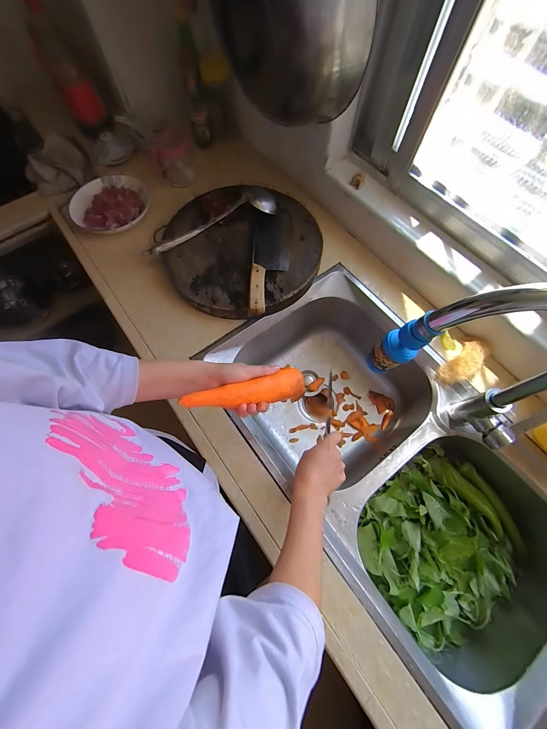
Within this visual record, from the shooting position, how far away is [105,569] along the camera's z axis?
0.609 ft

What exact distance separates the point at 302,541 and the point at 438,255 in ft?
1.922

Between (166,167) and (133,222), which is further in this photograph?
(166,167)

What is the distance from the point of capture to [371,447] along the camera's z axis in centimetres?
68.6

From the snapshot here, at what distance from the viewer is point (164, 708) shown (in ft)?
0.544

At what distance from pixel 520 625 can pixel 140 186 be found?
4.232 ft

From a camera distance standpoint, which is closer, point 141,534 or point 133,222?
point 141,534

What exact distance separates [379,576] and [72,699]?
58.2cm

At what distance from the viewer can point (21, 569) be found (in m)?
0.159

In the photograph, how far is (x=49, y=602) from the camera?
6.13 inches

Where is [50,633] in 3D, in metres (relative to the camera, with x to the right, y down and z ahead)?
(-0.118, 0.143, 0.146)

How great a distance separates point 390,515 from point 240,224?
0.732 metres

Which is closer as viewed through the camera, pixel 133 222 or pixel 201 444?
pixel 201 444

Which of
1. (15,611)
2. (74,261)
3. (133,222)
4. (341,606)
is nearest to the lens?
(15,611)

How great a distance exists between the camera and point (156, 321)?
24.61 inches

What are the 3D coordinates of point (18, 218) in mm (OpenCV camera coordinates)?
(-672, -385, 727)

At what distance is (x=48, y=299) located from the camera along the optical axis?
111.0cm

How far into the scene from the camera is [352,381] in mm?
784

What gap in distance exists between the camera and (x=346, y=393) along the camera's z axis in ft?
2.529

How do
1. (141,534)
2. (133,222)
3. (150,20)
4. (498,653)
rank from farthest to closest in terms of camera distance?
1. (150,20)
2. (133,222)
3. (498,653)
4. (141,534)

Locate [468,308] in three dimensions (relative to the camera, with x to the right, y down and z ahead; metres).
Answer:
(0.190, -0.055, 0.269)

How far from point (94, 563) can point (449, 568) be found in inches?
25.83

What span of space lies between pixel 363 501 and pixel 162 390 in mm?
405
